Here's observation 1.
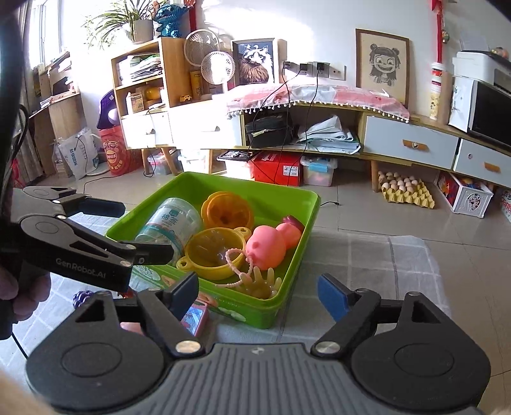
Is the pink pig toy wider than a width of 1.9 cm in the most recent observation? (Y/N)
Y.

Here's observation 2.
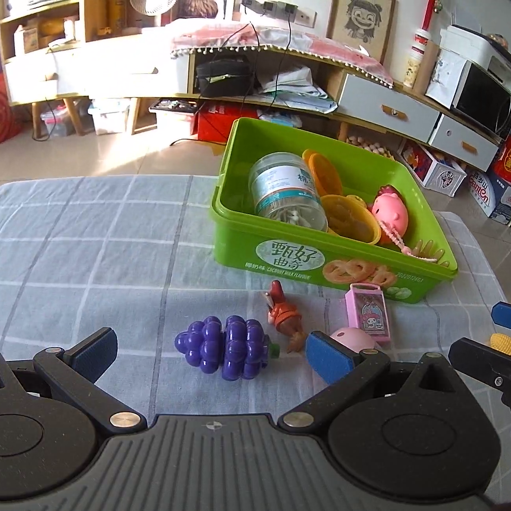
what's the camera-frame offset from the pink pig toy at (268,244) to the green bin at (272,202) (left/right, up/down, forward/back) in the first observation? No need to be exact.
Right by 1 cm; up by 6 cm; forward by 10 cm.

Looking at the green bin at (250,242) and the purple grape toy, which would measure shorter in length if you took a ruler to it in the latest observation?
The purple grape toy.

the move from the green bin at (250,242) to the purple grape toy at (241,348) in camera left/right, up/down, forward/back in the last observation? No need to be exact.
Left by 1 cm; down by 7 cm; back by 6 cm.

